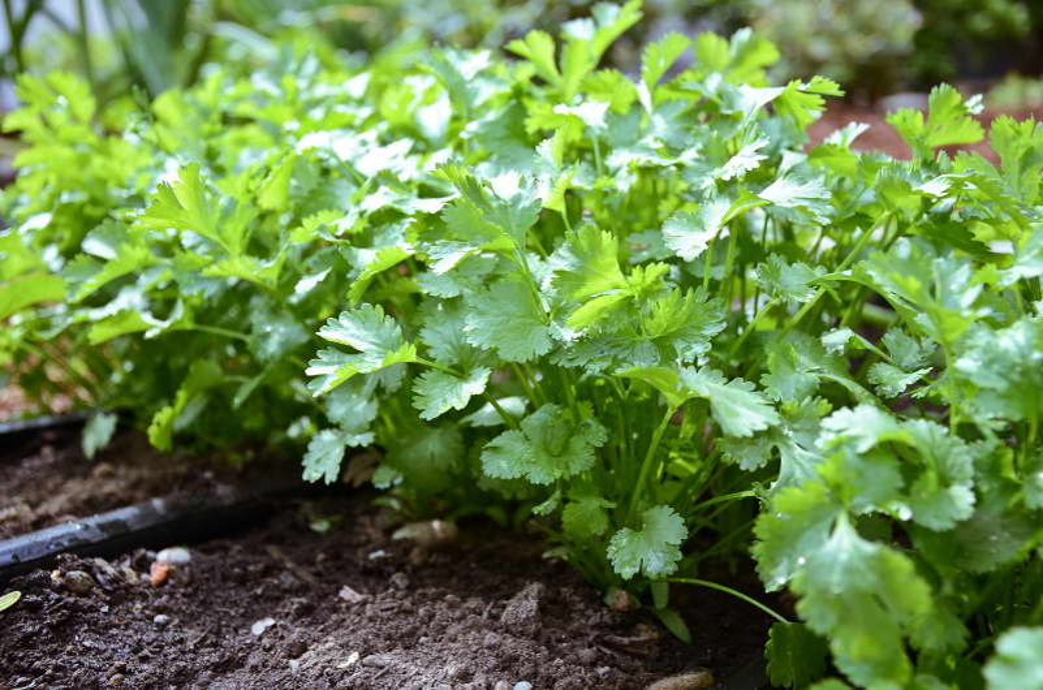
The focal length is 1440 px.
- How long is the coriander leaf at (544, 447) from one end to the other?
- 4.3 centimeters
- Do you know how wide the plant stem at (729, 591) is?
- 0.2 centimeters
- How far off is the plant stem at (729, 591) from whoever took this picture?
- 49.0 centimeters
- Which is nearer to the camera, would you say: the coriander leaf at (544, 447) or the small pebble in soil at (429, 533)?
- The coriander leaf
